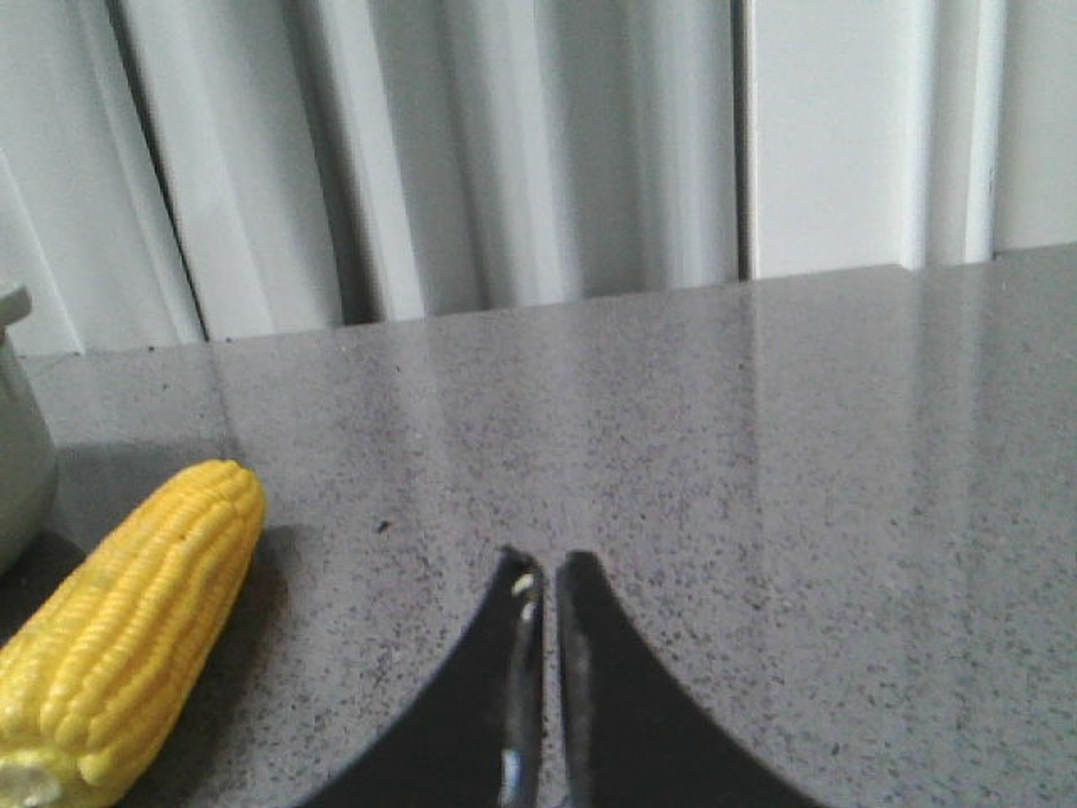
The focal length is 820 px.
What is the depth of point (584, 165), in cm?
65.7
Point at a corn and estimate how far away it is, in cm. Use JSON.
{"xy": [98, 674], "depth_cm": 21.6}
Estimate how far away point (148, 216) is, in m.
0.652
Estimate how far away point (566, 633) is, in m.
0.090
